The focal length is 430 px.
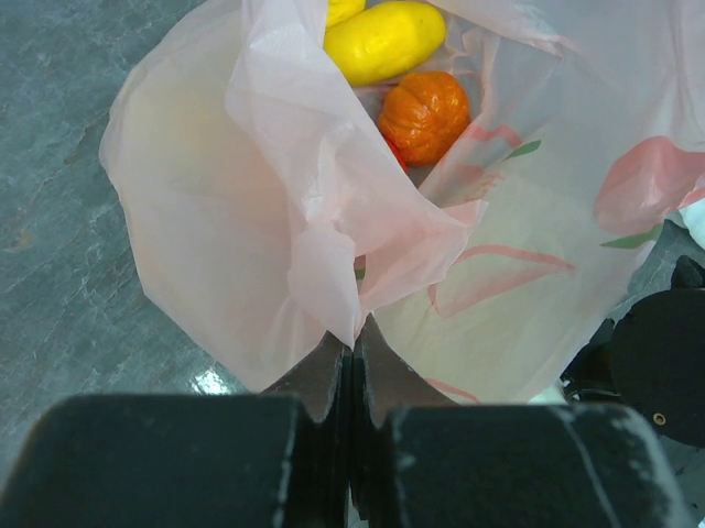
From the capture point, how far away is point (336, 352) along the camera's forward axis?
4.12 inches

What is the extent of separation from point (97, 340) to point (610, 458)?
0.38m

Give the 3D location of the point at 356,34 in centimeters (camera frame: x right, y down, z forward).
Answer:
(-0.2, -19.2, 35.5)

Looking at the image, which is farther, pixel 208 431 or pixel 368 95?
pixel 368 95

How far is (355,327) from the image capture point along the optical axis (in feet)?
0.40

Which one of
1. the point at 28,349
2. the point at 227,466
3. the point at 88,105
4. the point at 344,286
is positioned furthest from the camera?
the point at 88,105

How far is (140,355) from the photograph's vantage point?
1.115 ft

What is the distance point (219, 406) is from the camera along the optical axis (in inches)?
1.32

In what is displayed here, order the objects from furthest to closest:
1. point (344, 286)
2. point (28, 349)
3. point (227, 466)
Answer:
point (28, 349) → point (344, 286) → point (227, 466)

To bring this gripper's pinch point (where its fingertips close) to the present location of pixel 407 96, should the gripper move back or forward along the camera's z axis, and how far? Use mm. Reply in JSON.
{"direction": "forward", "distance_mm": 201}

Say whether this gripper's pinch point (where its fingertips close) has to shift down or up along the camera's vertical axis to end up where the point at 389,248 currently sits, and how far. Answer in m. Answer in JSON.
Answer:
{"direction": "up", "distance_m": 0.025}

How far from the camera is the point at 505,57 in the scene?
1.167ft

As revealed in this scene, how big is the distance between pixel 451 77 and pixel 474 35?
2.48 inches

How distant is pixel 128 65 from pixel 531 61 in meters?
0.34

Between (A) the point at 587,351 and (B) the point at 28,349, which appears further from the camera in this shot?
(B) the point at 28,349

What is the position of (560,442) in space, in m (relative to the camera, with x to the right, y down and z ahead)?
(0.015, 0.013, 0.032)

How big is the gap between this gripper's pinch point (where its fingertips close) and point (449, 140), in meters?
0.26

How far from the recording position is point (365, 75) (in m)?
0.36

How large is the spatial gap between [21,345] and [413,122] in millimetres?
349

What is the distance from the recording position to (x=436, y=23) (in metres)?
0.37

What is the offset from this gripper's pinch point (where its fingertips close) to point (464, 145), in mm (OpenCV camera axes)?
(86, -115, 195)

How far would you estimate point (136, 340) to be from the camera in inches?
13.39

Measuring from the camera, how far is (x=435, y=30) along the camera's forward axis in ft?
1.22

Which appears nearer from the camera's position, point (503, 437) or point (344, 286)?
point (503, 437)

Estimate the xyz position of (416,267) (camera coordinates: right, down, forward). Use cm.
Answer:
(2.0, 0.1, 14.7)

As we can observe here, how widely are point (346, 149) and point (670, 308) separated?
13.8 centimetres

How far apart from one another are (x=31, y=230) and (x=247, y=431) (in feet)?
1.28
